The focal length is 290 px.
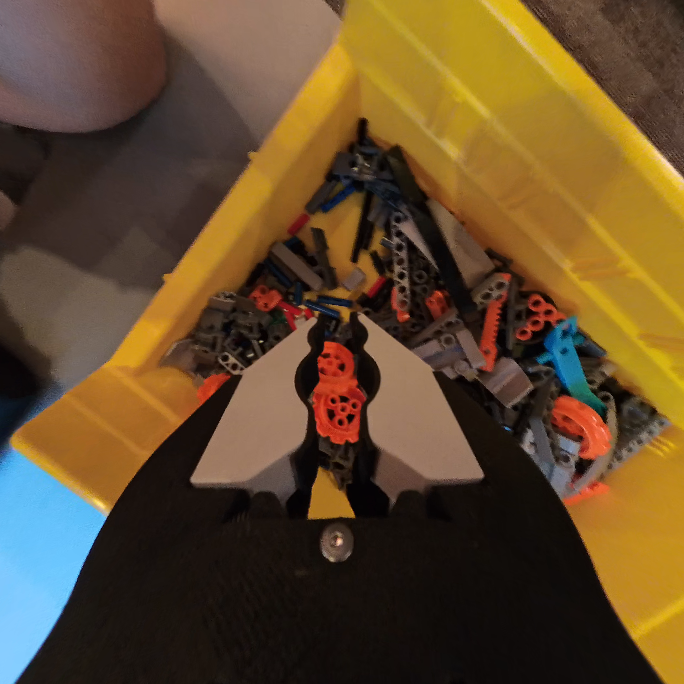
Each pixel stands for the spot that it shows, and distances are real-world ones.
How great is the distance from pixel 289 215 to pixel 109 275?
0.136 meters

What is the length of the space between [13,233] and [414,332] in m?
0.278

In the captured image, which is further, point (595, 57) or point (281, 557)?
point (595, 57)

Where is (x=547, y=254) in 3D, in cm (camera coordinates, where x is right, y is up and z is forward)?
(9.7, 4.2, 13.6)

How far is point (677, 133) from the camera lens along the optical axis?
76.7cm

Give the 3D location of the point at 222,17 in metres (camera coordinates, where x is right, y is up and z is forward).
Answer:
(-0.069, 0.188, 0.166)

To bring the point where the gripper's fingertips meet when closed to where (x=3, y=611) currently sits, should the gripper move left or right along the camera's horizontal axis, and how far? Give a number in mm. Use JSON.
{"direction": "left", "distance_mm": 307}

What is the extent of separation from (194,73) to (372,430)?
0.229 metres

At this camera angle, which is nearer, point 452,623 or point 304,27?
point 452,623

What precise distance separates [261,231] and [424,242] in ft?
0.293

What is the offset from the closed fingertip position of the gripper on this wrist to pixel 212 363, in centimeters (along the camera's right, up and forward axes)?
(-8.1, -2.7, 2.9)

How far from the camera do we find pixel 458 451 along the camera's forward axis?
70 mm

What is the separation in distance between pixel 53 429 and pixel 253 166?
143 millimetres

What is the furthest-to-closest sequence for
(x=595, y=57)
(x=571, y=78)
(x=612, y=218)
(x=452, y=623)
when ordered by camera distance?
(x=595, y=57) → (x=612, y=218) → (x=571, y=78) → (x=452, y=623)

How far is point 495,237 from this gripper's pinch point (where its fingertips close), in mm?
95

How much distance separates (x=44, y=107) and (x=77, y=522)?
29.2cm

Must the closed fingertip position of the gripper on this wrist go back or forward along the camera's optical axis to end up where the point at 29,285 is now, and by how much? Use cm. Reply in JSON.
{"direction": "forward", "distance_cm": 4.9}

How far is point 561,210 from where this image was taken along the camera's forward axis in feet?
0.366

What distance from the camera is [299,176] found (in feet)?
0.487

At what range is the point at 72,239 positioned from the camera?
195 millimetres

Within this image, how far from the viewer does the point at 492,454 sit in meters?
0.069

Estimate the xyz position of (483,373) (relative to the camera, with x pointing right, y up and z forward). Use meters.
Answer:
(0.086, -0.019, 0.174)

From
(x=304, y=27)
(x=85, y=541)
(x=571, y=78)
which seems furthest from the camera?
(x=85, y=541)

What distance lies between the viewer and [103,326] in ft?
0.676

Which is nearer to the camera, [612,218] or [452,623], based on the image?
[452,623]

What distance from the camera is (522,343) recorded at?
0.168 metres

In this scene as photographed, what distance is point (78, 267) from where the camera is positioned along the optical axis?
0.198 m
